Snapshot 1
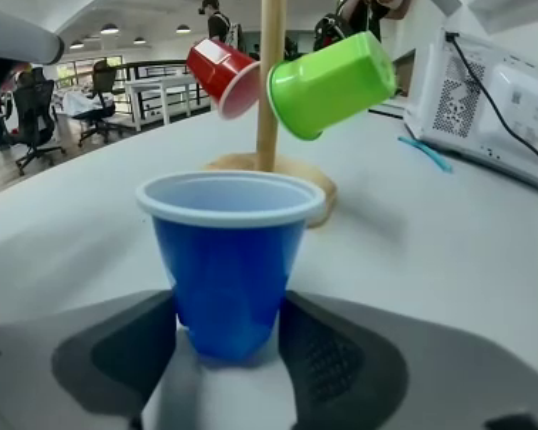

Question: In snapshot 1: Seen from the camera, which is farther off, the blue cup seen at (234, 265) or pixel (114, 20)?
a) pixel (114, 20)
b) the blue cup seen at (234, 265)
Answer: a

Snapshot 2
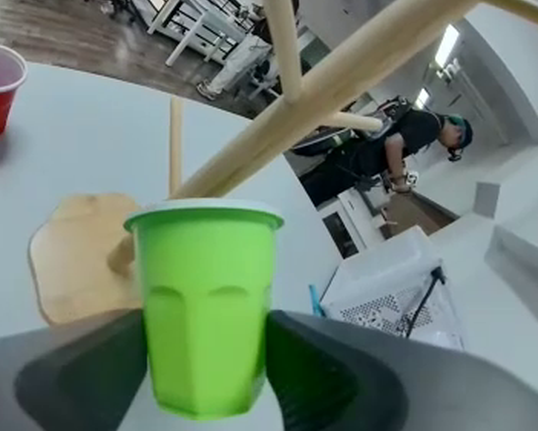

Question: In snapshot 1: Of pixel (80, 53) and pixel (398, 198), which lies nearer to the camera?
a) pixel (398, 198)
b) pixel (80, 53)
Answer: a

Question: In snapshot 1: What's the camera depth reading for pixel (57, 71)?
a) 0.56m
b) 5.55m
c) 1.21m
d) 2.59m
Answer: d

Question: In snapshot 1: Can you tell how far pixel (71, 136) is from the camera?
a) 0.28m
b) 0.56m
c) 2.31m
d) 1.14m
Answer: c

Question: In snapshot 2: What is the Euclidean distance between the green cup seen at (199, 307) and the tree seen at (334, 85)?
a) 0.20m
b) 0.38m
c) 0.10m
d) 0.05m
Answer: c

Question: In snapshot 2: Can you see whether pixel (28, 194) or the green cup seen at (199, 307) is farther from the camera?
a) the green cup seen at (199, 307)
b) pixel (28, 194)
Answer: b

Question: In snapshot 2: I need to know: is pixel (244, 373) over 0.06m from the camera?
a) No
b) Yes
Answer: b

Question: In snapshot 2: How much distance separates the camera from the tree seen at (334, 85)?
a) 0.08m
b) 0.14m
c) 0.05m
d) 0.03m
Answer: a

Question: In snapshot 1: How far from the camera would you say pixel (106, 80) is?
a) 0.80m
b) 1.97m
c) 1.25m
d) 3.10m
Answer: b

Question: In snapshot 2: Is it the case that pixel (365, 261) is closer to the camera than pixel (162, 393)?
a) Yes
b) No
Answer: b

